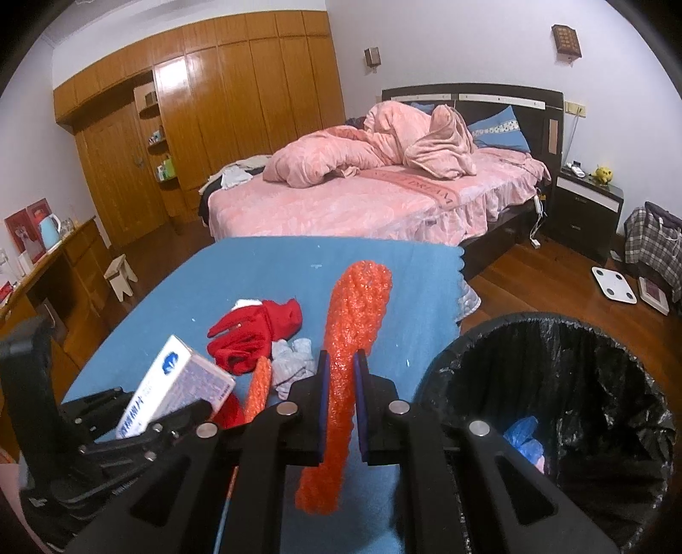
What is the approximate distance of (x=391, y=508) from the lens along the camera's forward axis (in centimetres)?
15.0

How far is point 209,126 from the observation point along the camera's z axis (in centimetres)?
228.3

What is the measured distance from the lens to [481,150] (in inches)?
54.15

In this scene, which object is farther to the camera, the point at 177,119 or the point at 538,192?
the point at 177,119

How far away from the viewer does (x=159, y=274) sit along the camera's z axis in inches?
70.59

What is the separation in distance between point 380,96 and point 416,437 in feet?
11.01

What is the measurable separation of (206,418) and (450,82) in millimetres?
2706

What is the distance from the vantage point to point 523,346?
0.866 ft

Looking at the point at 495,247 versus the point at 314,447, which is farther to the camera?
the point at 495,247

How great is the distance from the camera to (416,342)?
0.935 ft

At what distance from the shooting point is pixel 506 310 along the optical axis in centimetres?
95.3

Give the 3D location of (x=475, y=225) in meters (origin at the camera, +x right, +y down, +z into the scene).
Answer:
(0.550, -0.271, 0.950)

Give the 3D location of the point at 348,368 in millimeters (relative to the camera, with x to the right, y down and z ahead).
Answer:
(4, 36, 119)

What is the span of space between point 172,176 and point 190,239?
3.230 feet

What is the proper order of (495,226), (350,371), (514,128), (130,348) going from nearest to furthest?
(350,371) < (130,348) < (495,226) < (514,128)

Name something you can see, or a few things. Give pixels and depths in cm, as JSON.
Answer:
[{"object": "red cloth", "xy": [256, 333], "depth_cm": 29.2}, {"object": "black-lined trash bin", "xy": [554, 333], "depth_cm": 25.1}, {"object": "orange bubble-wrap sheet", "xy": [350, 341], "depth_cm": 12.9}, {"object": "grey crumpled wad", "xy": [294, 358], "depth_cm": 24.6}]

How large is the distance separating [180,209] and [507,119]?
3.50m

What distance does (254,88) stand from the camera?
2311 millimetres
